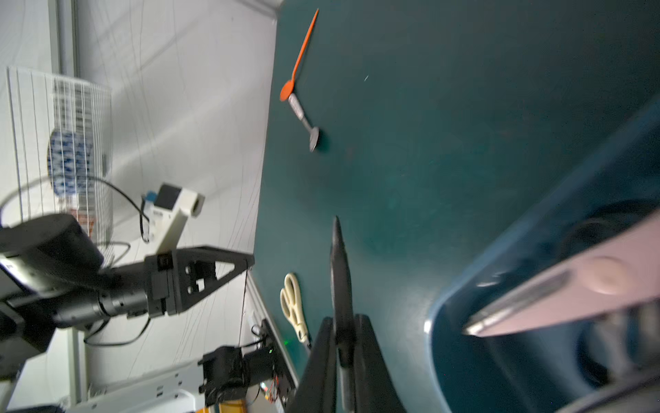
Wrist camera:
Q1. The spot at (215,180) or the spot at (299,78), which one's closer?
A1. In the comparison between the spot at (299,78) and the spot at (215,180), the closer to the camera is the spot at (299,78).

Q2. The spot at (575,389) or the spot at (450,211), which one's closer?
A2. In the comparison between the spot at (450,211) and the spot at (575,389), the closer to the camera is the spot at (575,389).

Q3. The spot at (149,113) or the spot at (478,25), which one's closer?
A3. In the comparison between the spot at (478,25) and the spot at (149,113), the closer to the camera is the spot at (478,25).

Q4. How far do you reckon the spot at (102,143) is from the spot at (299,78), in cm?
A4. A string stretched from the spot at (102,143) to the spot at (299,78) would measure 44.5 centimetres.

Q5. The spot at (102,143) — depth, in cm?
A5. The depth of the spot at (102,143) is 49.8 centimetres.

